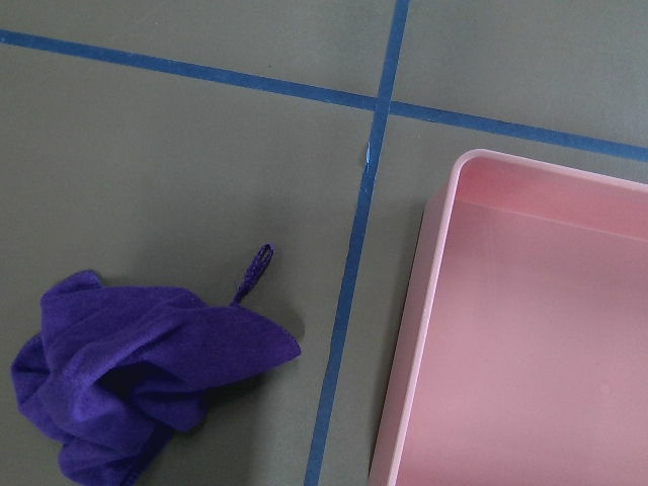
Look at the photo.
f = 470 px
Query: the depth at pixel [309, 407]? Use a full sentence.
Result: Pixel [309, 407] has a depth from the camera of 33.7cm.
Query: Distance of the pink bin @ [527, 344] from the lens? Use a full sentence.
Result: The pink bin @ [527, 344] has a depth from the camera of 33.4cm.
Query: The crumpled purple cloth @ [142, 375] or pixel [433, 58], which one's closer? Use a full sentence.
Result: In the comparison between pixel [433, 58] and the crumpled purple cloth @ [142, 375], the closer to the camera is the crumpled purple cloth @ [142, 375].
